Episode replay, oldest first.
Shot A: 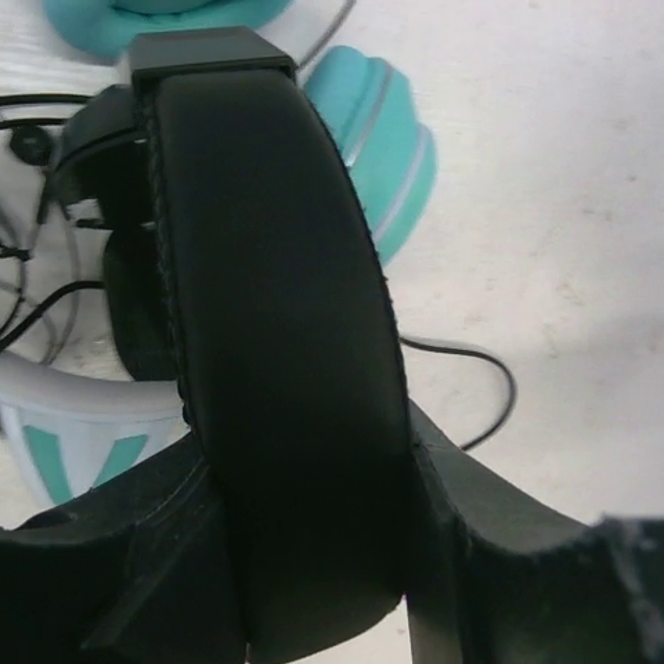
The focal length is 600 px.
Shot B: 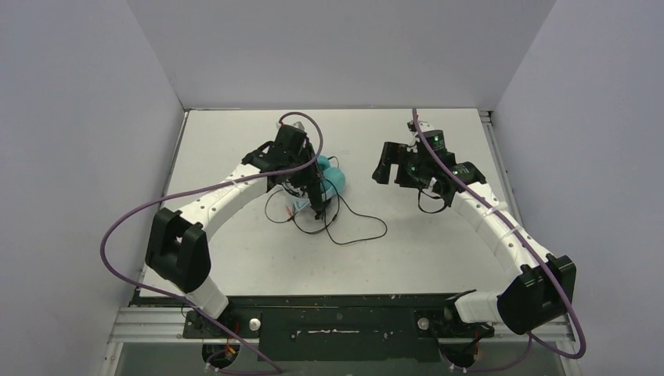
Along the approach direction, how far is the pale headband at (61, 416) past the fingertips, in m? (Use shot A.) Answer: 0.040 metres.
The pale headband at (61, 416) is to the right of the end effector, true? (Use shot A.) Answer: No.
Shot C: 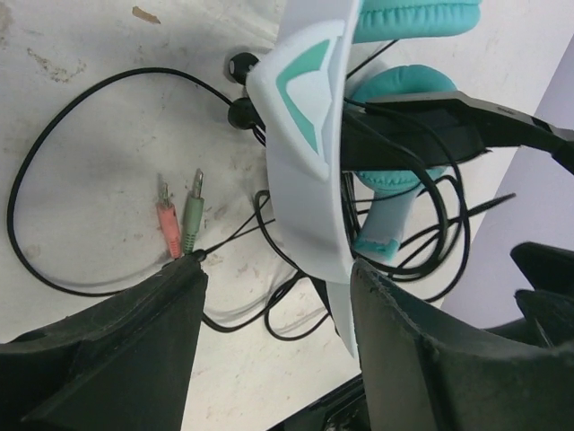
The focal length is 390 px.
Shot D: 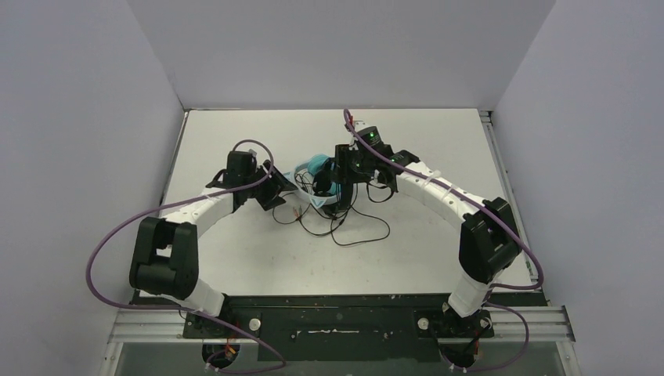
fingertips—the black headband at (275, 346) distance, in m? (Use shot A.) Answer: 0.055 metres.
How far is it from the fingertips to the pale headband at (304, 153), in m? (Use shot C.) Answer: 0.046 metres.
